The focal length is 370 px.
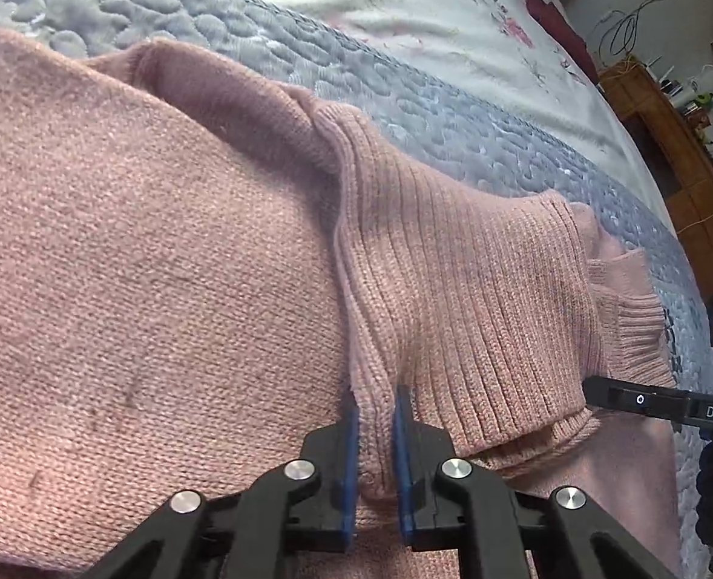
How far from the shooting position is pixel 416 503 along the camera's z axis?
2.69 inches

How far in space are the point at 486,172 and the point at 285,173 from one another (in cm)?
17.6

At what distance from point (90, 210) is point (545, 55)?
2.520 feet

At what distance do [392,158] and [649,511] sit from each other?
310 mm

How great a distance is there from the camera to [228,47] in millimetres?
161

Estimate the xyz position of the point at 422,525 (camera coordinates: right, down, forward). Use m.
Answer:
(0.013, 0.047, 0.062)

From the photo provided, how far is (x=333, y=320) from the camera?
0.401 feet

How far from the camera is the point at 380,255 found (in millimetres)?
133

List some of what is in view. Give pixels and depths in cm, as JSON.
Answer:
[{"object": "grey quilted bedspread", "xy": [181, 17], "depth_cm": 14.8}, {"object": "pink knitted sweater", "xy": [120, 277], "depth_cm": 8.5}]

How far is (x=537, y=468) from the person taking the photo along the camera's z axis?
14.8cm

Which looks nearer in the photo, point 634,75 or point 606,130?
point 606,130

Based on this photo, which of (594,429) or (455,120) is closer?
(594,429)

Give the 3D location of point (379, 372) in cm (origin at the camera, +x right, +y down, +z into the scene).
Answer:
(0.7, 2.6, 11.3)

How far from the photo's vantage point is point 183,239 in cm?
10.1

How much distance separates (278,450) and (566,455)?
158 mm

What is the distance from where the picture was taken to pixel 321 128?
0.450 feet

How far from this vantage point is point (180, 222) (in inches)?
4.01

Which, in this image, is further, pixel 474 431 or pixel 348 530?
pixel 474 431
